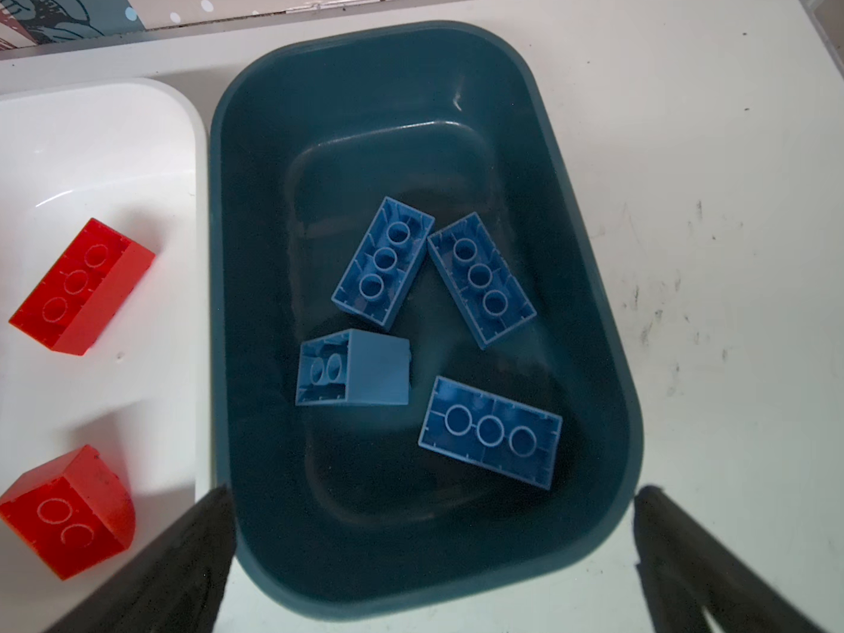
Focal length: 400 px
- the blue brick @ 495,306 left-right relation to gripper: Right
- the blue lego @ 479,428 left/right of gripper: Right
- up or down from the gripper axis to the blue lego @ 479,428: Down
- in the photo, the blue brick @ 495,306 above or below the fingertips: Above
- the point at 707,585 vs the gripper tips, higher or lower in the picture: Lower
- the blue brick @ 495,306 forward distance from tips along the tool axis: 0.12 m
